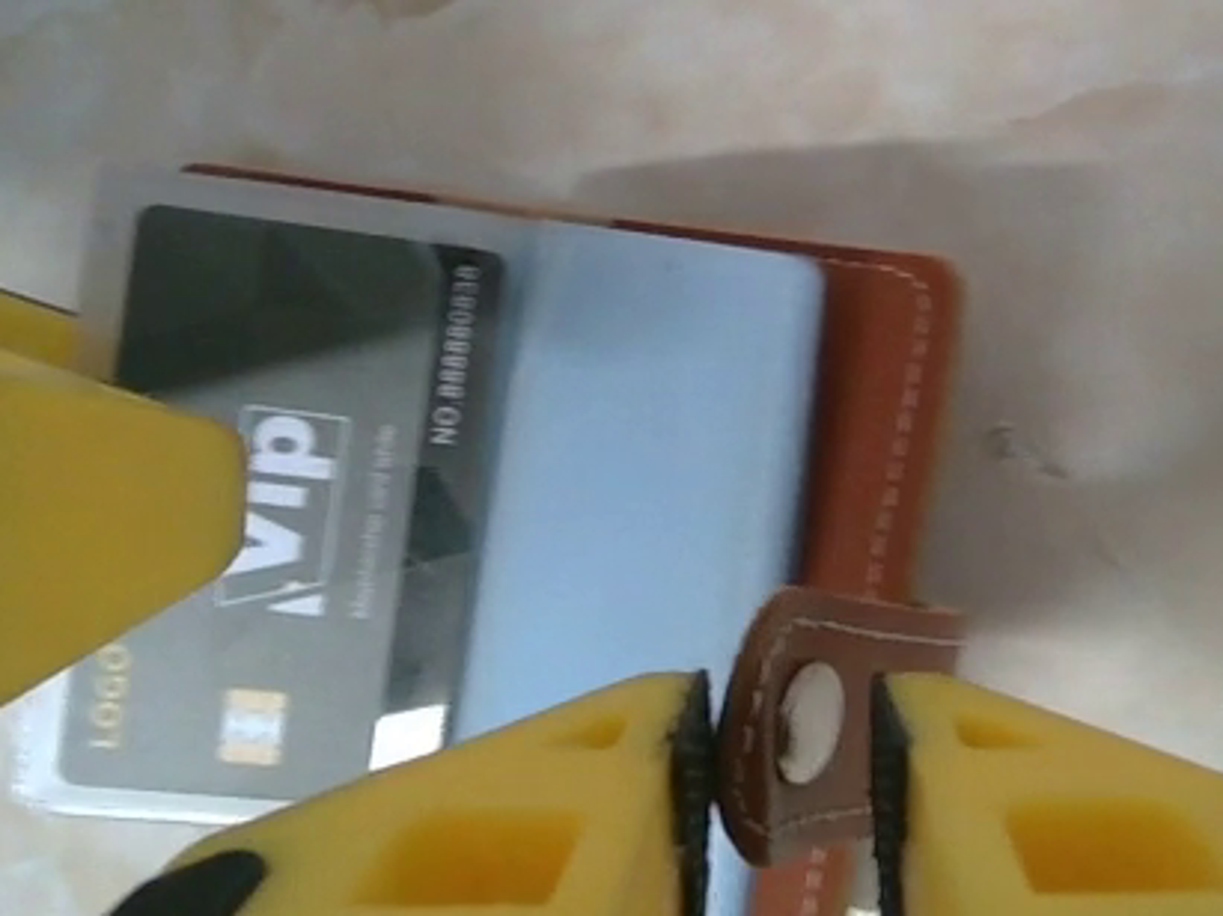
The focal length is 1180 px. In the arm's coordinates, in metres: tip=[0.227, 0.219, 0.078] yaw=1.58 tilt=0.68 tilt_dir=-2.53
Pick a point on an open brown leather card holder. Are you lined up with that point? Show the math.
Open brown leather card holder: at (876, 420)
Going straight down, the gripper lands at: (815, 714)
Error right in the image ≈ -0.008 m (as if seen from straight overhead; perspective puts the point's pixel right of the landing spot)
Error up in the image ≈ 0.024 m
Image right, in the arm's axes = (cos(yaw), sin(yaw)) = (cos(1.58), sin(1.58)) = (-0.009, 1.000)
Image up, in the arm's axes = (-sin(yaw), cos(yaw)) = (-1.000, -0.009)
Move = error right × image right + error up × image up = -0.008 × (-0.009, 1.000) + 0.024 × (-1.000, -0.009) = (-0.024, -0.008) m
Goal = tip + move = (0.227, 0.219) + (-0.024, -0.008) = (0.203, 0.211) m
Distance to move = √((-0.024)² + (-0.008)²) = 0.025 m
Lined up (within 0.02 m)? 0.025 ≥ 0.02, so no
